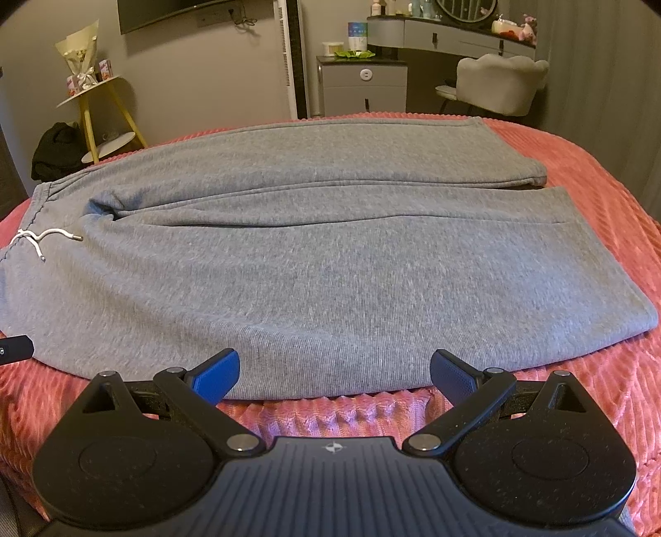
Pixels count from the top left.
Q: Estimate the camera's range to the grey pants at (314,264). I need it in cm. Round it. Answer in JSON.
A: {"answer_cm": 25}
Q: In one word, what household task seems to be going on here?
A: Folding
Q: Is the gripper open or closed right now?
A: The gripper is open, with its two fingers spread apart.
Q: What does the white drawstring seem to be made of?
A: It seems to be made of fabric cord.
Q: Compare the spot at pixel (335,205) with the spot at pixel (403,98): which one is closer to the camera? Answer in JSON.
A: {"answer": "spot at pixel (335,205)"}
